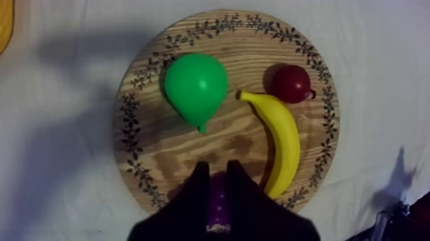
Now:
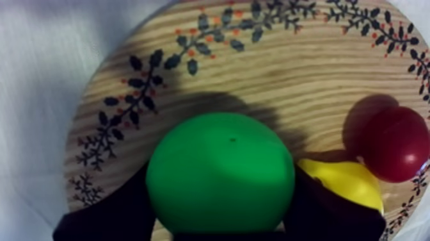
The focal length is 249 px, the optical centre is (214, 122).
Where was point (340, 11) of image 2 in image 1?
[252, 23]
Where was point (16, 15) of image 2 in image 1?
[109, 12]
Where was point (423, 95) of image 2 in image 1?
[310, 65]
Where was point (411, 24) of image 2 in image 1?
[293, 28]
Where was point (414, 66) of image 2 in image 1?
[299, 49]
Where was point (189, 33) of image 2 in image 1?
[191, 29]
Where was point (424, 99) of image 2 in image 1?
[312, 67]
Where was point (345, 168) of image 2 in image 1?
[265, 96]
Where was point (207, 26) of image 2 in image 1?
[198, 27]
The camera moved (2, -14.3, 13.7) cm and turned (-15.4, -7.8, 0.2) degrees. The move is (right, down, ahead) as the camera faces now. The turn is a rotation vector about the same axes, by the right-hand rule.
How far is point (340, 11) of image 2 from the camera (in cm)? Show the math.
Match in image 1: (252, 23)
Lens distortion: too large to triangulate
Depth ≈ 11.0 cm
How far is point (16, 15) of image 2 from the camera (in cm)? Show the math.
Match in image 1: (109, 12)
Lens distortion: too large to triangulate
Depth ≈ 10.1 cm
